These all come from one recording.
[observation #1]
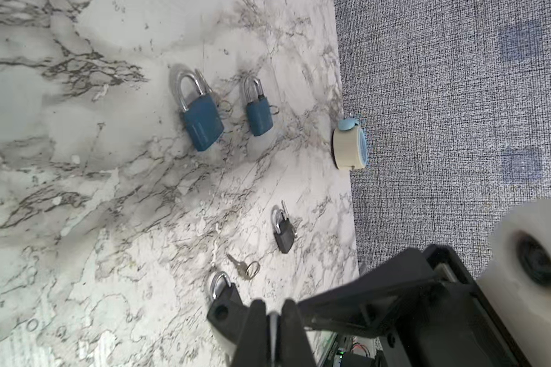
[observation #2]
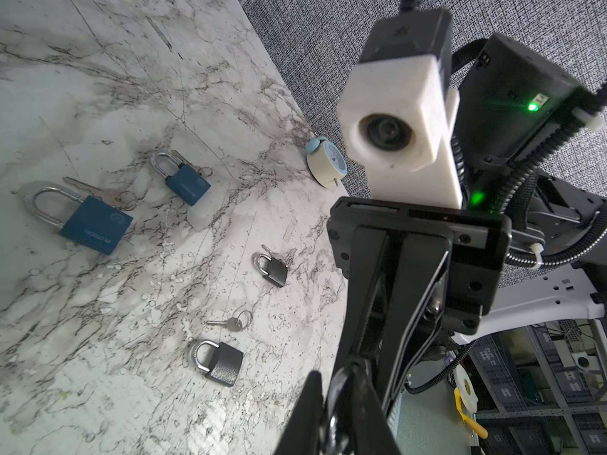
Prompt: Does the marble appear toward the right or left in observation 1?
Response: left

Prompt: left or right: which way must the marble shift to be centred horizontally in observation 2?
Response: right

